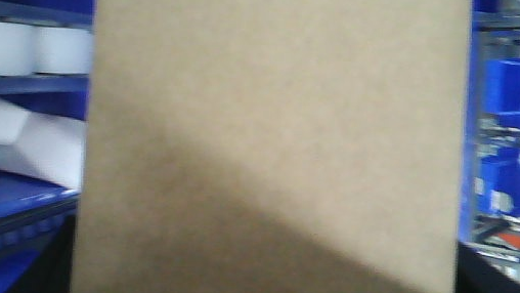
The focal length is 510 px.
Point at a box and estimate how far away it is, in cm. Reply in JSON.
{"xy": [277, 128], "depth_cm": 7.5}
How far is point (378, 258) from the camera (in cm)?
7.6
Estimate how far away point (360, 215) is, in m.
0.076
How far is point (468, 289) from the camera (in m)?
0.083
